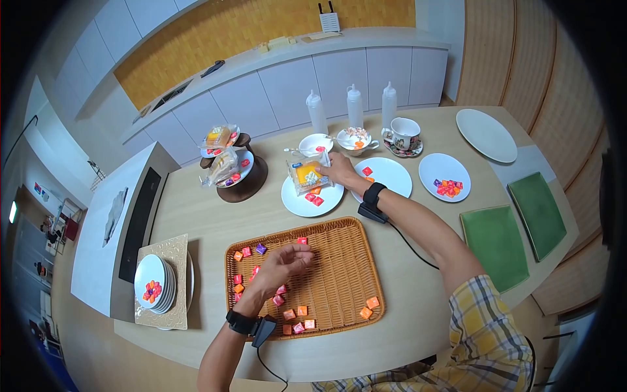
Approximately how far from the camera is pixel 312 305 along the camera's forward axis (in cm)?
40.3

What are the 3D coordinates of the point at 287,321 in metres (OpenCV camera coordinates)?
(-0.047, 0.271, 0.386)

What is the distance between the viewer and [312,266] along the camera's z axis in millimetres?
453

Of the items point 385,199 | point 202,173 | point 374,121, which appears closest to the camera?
point 385,199

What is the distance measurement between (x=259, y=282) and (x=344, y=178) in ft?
0.909

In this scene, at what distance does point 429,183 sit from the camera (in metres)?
0.489

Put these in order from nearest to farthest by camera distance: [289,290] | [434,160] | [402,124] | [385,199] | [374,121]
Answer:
1. [385,199]
2. [289,290]
3. [434,160]
4. [402,124]
5. [374,121]

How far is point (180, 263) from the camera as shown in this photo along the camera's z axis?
49.3 centimetres

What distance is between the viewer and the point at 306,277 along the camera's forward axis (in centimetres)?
44.1

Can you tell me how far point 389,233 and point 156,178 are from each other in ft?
3.076

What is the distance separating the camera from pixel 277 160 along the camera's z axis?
0.688 meters

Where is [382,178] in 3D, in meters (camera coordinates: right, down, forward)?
(0.200, -0.057, 0.518)

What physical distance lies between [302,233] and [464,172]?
0.509 meters

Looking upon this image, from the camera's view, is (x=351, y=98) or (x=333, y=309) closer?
(x=333, y=309)

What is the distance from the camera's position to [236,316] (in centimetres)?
29.4

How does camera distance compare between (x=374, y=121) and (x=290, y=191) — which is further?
(x=374, y=121)

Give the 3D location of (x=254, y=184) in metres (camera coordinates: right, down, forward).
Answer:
(-0.174, -0.049, 0.626)

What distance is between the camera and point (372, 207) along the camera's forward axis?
39.3cm

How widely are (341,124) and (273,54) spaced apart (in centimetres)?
123.6

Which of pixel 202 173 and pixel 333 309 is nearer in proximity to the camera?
pixel 333 309

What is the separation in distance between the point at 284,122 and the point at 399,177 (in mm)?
1568

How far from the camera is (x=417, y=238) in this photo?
0.300 meters

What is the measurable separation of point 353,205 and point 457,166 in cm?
35.2
